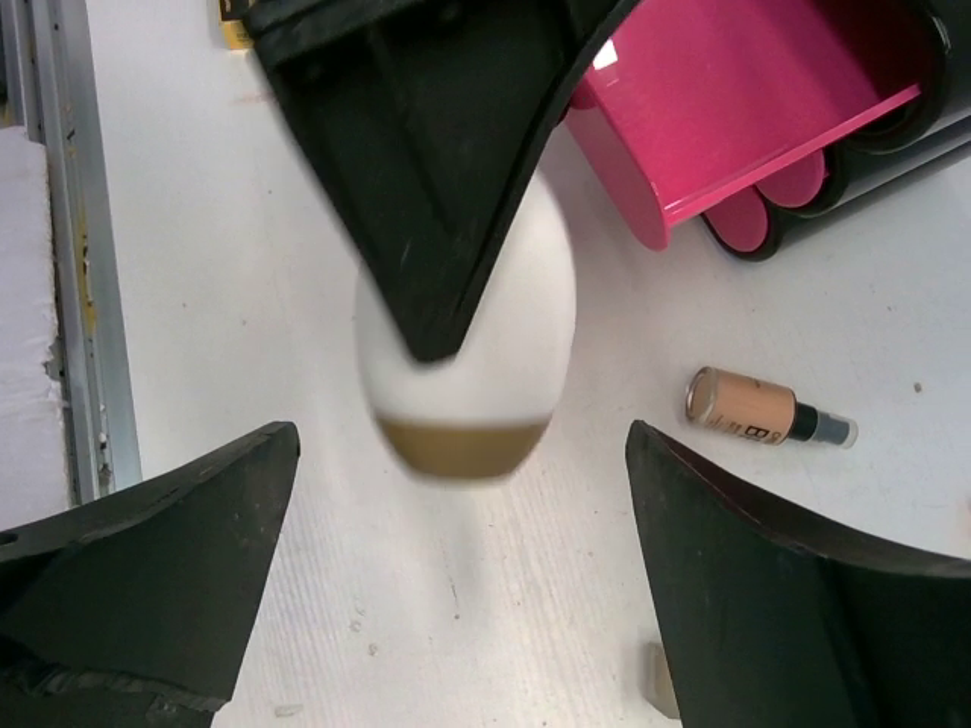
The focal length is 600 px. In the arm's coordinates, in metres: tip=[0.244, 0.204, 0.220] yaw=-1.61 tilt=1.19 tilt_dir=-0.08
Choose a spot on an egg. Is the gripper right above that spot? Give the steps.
Egg: at (471, 357)
Going straight down, the gripper lands at: (454, 455)
Offset right in the image ≈ 0.002 m
Offset up in the image ≈ 0.023 m
Image right, in the arm's axes = (cos(yaw), sin(yaw)) = (cos(-1.61), sin(-1.61)) = (-0.039, -0.999)
Image up, in the arm's axes = (-sin(yaw), cos(yaw)) = (0.999, -0.039)
Move = offset right * image right + offset up * image up = 0.002 * (-0.039, -0.999) + 0.023 * (0.999, -0.039) = (0.023, -0.003) m
New position = tip + move = (0.244, 0.204) + (0.023, -0.003) = (0.267, 0.201) m
Length of the move = sqrt(0.023^2 + (-0.003)^2) = 0.023 m
Lined up (within 0.02 m)? 0.023 >= 0.02, so no
